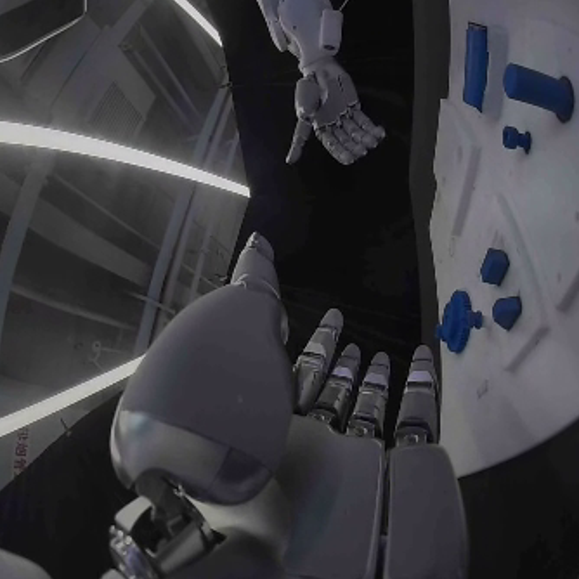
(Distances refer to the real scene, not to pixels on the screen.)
The distance separating pixel <429, 175> and pixel <279, 123> is roughly 1.28 metres.
The real-world distance between pixel <451, 411> and pixel <111, 278> is approximately 2.72 metres.
The distance between the lens and pixel <111, 278> is 2.00 metres.
Comparing pixel <110, 122> and pixel <451, 411>, the smaller distance from the camera belongs to pixel <451, 411>.
